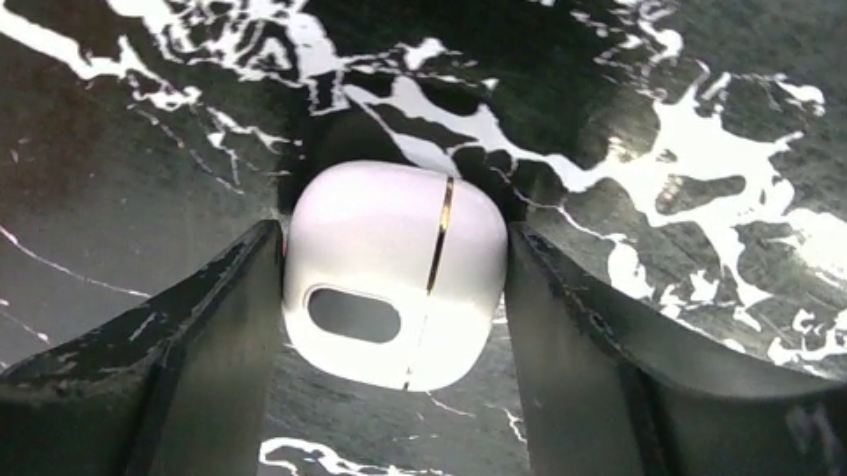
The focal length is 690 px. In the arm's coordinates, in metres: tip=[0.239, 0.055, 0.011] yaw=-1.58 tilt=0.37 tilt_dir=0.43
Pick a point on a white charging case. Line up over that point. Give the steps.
White charging case: pixel (396, 246)
Going straight down, the gripper lands at: (392, 239)
Error right in the picture ≈ 0.004 m
Error up in the picture ≈ 0.009 m
Picture right, in the arm's axes = (cos(yaw), sin(yaw)) = (cos(-1.58), sin(-1.58)) = (-0.009, -1.000)
Picture up, in the arm's axes = (-sin(yaw), cos(yaw)) = (1.000, -0.009)
Move = error right · picture right + error up · picture up = 0.004 · (-0.009, -1.000) + 0.009 · (1.000, -0.009) = (0.009, -0.004) m
Goal = tip + move = (0.239, 0.055) + (0.009, -0.004) = (0.248, 0.051) m
Distance to move = √(0.009² + (-0.004)²) = 0.010 m
Already lined up (within 0.02 m)? 0.010 < 0.02, so yes
